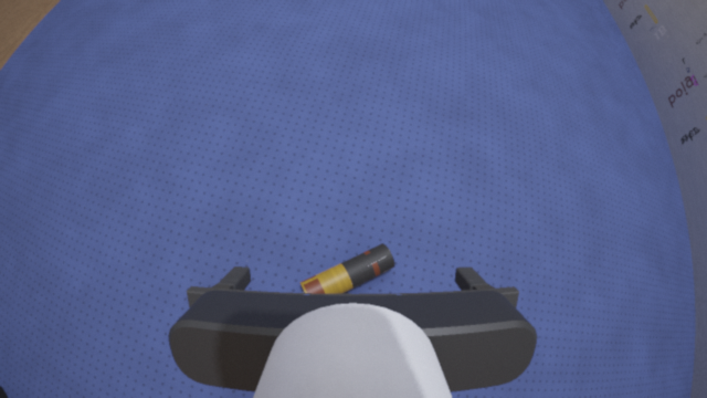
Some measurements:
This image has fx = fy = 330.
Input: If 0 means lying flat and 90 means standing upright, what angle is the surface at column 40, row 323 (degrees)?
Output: 0°
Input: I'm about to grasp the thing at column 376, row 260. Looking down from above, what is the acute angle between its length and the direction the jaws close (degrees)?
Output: 27°
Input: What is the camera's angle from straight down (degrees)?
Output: 24°
